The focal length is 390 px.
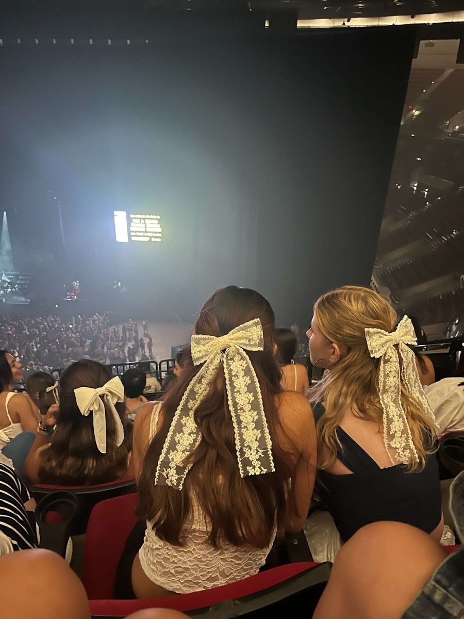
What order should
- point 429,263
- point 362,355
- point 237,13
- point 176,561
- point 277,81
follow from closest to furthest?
point 176,561, point 362,355, point 237,13, point 277,81, point 429,263

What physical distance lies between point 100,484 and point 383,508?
1062 mm

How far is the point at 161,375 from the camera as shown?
5629 mm

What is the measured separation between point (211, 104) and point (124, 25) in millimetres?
1292

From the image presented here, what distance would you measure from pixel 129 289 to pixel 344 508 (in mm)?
5595

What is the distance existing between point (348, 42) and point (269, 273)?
3144 millimetres

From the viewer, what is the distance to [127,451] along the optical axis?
1.61 meters

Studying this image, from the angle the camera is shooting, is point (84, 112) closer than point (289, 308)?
Yes

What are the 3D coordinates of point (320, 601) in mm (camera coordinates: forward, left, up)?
(516, -118, -389)

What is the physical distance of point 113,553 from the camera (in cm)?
125

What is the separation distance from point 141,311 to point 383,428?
18.8 ft

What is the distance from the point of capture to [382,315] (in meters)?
1.33

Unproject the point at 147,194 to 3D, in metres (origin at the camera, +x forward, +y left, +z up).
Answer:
(5.76, 1.26, 1.71)

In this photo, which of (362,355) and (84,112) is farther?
(84,112)

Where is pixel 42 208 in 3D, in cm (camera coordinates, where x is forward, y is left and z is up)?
(579, 283, 151)

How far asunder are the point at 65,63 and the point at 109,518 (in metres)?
5.41

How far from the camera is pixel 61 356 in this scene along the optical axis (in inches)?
237

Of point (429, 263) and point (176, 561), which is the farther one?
point (429, 263)

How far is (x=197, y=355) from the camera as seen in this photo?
99 centimetres

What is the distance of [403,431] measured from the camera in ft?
3.66

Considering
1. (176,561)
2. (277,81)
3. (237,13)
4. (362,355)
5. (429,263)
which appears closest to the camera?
(176,561)

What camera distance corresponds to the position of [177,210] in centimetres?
585

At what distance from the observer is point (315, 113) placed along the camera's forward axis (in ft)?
16.7
